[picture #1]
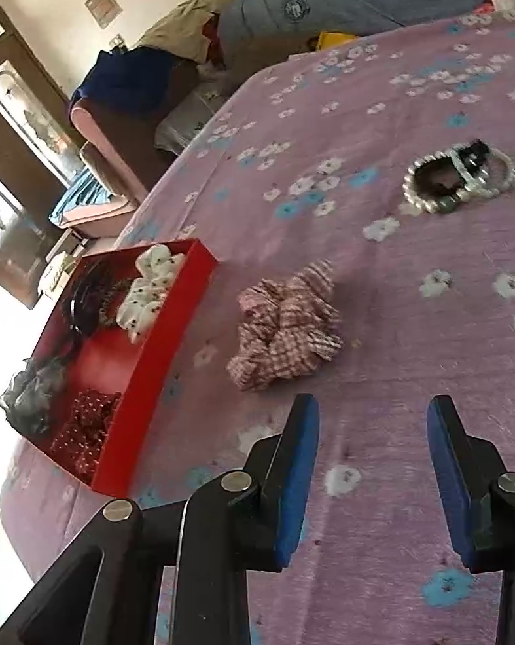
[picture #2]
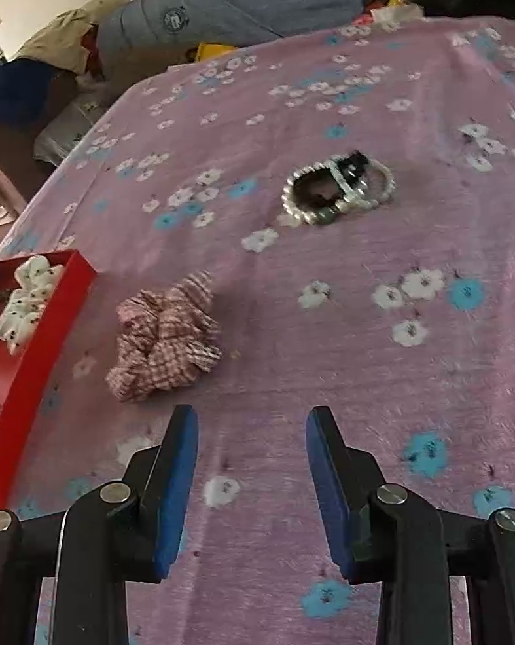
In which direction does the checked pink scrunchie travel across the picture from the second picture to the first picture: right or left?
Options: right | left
right
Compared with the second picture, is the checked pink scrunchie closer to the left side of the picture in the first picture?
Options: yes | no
no
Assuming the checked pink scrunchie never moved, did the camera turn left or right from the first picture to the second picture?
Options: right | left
right
